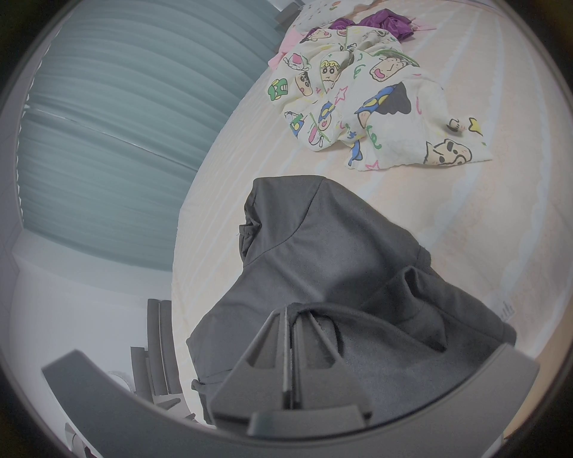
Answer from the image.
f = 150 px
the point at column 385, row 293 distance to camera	10 cm.
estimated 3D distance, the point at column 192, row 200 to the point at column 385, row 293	102 cm.
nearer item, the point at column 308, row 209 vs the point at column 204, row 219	The point at column 308, row 209.
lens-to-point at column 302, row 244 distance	18 cm.
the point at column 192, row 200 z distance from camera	85 cm.
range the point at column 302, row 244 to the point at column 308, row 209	4 cm.
